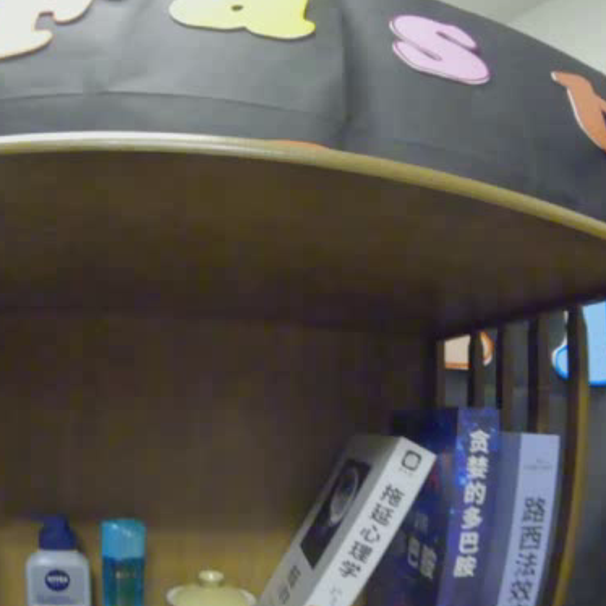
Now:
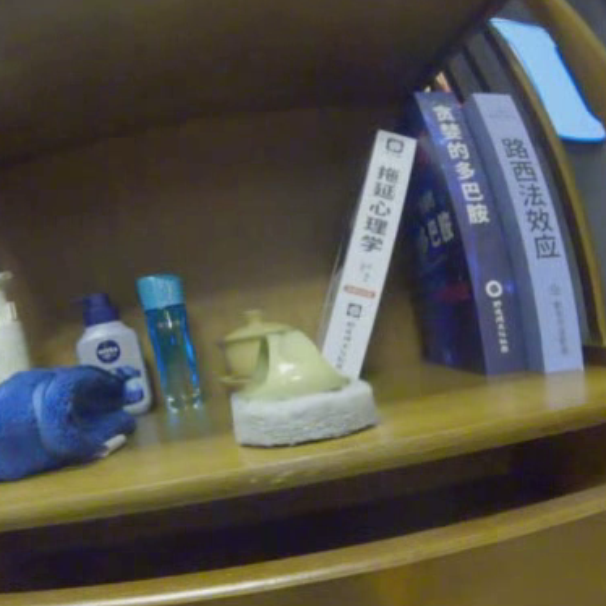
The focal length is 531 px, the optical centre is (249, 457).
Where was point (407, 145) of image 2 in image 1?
[424, 461]
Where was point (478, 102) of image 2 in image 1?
[522, 443]
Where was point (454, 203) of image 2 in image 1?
[447, 545]
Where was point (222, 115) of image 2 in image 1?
[240, 319]
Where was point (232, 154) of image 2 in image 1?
[236, 370]
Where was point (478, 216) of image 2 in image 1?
[465, 569]
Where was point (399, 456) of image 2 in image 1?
out of view
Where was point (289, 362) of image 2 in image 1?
out of view
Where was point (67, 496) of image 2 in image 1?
out of view
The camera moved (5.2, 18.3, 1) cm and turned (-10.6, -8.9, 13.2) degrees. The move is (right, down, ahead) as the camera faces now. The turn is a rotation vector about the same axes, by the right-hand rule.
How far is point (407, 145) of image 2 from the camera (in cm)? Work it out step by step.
In image 1: (424, 461)
Lens distortion: too large to triangulate
Depth: about 34.3 cm
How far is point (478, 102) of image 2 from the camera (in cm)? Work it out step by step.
In image 1: (522, 443)
Lens distortion: too large to triangulate
Depth: about 27.5 cm
